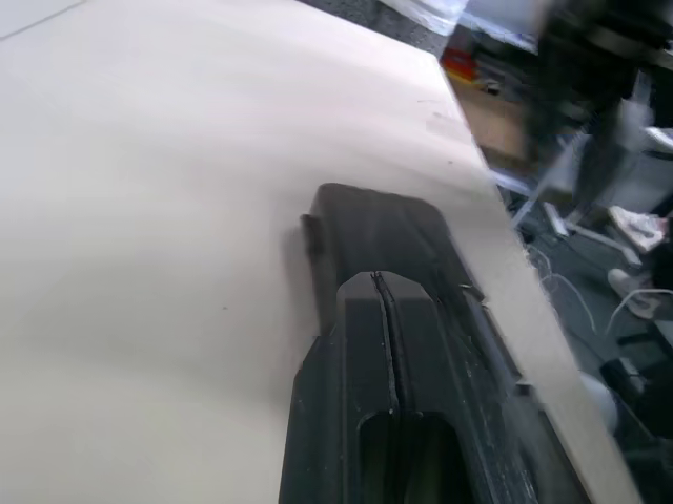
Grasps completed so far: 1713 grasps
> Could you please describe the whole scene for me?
The gripper's dark, closed fingers reach in from the bottom of the view, over a black case-like object lying on a pale tabletop. The object is near the table's edge. Beyond the edge is a blurry, cluttered floor area with cables, metal legs and what look like light-coloured shoes.
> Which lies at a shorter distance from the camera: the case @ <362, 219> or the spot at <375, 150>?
the case @ <362, 219>
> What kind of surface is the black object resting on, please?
A pale, off-white tabletop
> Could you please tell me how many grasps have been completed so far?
1713 grasps
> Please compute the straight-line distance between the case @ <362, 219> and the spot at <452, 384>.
about 0.152 m
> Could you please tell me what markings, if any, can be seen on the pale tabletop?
It is mostly plain, with a few small dark specks and a thin dark line near the top-left corner.
